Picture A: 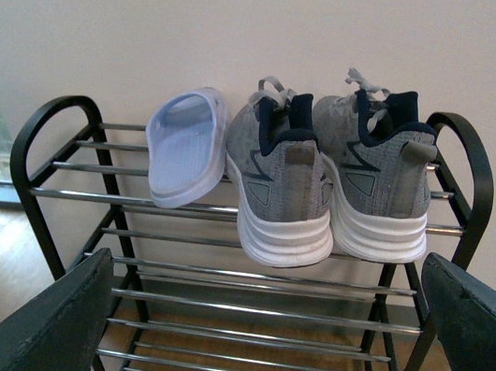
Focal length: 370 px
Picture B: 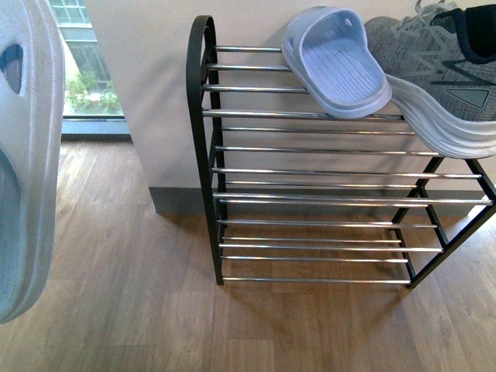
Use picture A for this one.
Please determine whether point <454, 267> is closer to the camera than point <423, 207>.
yes
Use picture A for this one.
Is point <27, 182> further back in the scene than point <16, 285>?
no
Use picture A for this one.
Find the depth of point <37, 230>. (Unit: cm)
45.4
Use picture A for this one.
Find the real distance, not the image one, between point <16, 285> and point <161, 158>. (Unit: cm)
83.9
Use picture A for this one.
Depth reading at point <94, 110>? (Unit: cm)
51.7
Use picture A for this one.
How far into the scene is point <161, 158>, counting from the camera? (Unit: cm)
42.2
